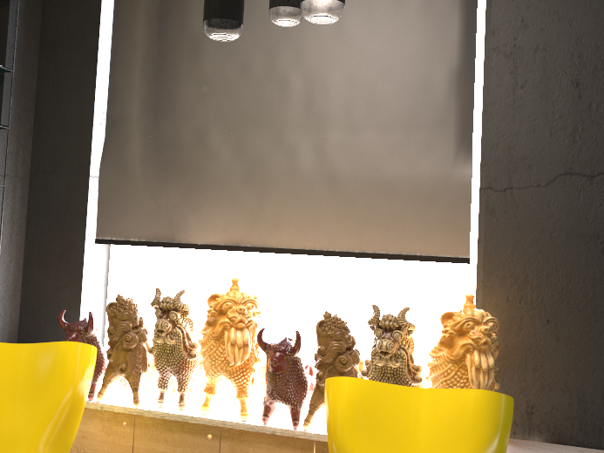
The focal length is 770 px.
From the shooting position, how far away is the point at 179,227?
438 cm

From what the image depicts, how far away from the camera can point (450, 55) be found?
3.95 m

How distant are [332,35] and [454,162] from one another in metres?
0.97

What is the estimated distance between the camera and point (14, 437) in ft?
10.1

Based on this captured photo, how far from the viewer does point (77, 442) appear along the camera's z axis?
3.83 metres

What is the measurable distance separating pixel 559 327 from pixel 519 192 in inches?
25.0

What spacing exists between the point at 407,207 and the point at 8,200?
93.3 inches

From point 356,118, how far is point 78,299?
1.97 metres

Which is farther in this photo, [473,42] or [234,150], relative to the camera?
[234,150]

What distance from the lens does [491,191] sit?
12.0 feet

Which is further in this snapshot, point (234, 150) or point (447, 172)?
point (234, 150)

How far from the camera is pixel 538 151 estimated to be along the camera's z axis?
359 cm

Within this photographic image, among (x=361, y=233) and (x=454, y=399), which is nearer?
(x=454, y=399)

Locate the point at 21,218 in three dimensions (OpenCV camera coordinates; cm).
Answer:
(-172, -5, 467)

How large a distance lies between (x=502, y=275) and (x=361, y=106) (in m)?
1.16

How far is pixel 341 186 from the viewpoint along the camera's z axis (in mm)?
4094

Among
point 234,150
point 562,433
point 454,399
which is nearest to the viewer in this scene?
point 454,399

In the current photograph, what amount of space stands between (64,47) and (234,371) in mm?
2411

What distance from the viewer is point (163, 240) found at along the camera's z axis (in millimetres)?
4428

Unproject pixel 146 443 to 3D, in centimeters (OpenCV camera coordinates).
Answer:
(-74, 104, 371)

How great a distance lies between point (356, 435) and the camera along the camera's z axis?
2651 millimetres

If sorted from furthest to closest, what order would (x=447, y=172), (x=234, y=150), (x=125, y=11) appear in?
(x=125, y=11), (x=234, y=150), (x=447, y=172)

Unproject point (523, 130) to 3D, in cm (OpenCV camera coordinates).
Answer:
(103, -45, 361)
